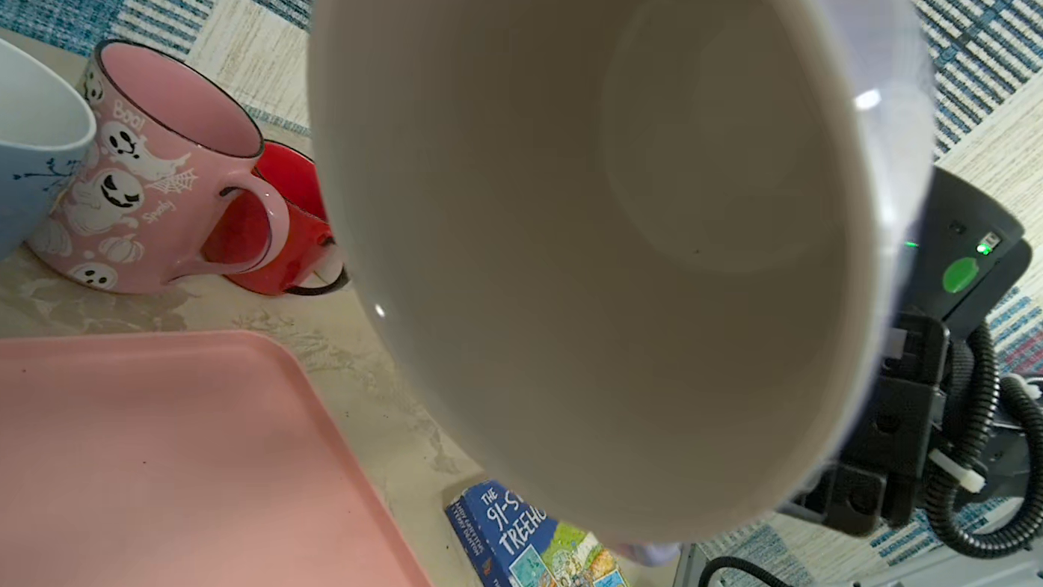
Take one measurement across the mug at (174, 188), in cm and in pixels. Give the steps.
Actual size ≈ 13.5 cm
Edge pixels: (139, 292), (211, 81)
Size in the image = √((211 − 139)² + (292 − 81)²) = 223 px
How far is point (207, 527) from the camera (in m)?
0.264
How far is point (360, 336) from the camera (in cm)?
47.0
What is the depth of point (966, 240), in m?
0.204
